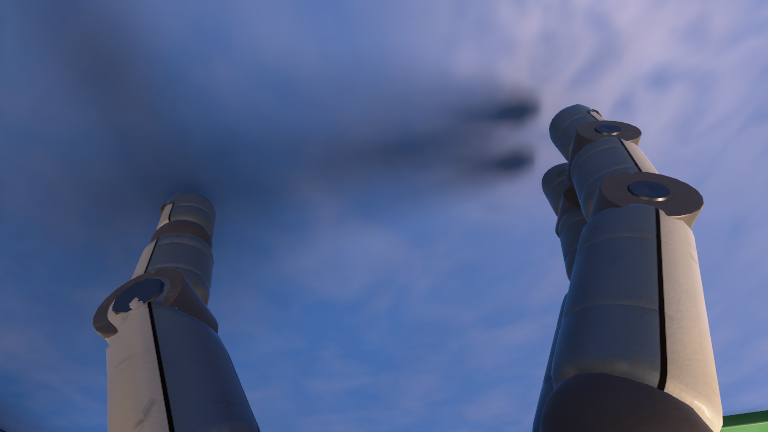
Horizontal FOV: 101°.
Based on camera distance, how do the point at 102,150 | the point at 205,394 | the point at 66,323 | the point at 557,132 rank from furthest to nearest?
1. the point at 66,323
2. the point at 102,150
3. the point at 557,132
4. the point at 205,394

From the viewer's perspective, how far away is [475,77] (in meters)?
0.124

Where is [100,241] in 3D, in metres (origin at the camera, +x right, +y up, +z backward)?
(-0.140, -0.013, -0.157)

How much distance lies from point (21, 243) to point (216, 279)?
0.294 ft

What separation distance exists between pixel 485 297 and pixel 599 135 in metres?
0.129

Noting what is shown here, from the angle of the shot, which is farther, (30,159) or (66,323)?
(66,323)

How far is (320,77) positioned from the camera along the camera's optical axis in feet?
0.397

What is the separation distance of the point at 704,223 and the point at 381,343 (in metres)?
0.200

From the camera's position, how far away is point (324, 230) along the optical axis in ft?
0.528

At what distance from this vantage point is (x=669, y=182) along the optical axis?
0.223ft

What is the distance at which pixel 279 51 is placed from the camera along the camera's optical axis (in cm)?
11.5

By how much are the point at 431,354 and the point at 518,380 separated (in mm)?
85

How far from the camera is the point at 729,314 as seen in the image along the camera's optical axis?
0.220 metres

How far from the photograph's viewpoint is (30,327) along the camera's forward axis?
7.40 inches

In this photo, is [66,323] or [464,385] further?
[464,385]

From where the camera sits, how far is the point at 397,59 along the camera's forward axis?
0.391 ft

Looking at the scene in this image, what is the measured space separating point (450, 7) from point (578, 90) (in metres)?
0.063

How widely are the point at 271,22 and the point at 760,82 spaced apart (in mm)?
197

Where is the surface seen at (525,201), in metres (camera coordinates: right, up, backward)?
(0.071, 0.007, -0.158)

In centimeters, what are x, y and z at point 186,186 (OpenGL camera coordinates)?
(-8.9, 1.3, -14.3)

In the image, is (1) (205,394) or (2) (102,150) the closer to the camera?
(1) (205,394)

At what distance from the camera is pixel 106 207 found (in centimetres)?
14.7

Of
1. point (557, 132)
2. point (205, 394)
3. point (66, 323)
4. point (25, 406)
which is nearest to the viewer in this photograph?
point (205, 394)
